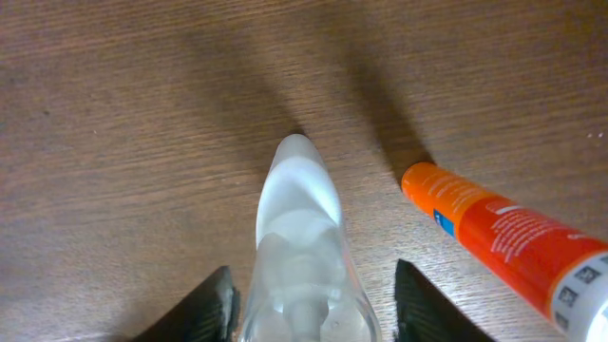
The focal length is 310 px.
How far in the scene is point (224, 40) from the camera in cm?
18.0

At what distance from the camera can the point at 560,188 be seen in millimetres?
204

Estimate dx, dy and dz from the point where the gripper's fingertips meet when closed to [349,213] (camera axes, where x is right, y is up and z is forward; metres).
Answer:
(0.032, 0.006, 0.109)

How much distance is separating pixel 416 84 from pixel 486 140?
0.059 meters

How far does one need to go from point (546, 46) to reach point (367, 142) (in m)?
0.121

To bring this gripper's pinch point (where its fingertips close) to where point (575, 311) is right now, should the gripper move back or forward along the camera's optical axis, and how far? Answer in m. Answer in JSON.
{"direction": "back", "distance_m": 0.022}

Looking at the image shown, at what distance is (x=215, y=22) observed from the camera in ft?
0.582

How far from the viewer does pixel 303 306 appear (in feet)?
0.279

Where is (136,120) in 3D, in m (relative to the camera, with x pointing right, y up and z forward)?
(-0.101, 0.031, 0.188)

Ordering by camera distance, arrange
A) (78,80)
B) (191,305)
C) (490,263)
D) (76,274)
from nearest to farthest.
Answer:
(191,305) → (490,263) → (78,80) → (76,274)

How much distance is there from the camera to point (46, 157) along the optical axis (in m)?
0.192

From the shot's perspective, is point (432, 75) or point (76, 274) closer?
point (432, 75)

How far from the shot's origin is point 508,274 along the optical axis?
0.326 feet

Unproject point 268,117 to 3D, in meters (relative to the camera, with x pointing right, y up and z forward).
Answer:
(-0.020, 0.032, 0.189)

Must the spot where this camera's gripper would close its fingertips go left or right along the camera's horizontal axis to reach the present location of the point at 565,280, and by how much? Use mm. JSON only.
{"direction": "right", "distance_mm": 68}

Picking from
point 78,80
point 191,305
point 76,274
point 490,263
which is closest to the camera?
point 191,305

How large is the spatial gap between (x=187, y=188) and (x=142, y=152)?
0.117ft

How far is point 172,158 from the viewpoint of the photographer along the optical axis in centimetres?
19.4

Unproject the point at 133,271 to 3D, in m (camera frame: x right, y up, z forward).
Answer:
(-0.115, -0.070, 0.210)

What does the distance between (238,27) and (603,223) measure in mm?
273

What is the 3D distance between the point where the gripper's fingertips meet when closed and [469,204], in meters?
0.081

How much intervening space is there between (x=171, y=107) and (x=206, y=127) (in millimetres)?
24

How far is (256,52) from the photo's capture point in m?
0.181

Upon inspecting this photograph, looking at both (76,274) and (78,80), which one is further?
(76,274)

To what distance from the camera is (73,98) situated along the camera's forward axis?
0.606 ft

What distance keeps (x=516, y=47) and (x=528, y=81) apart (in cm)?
2.2
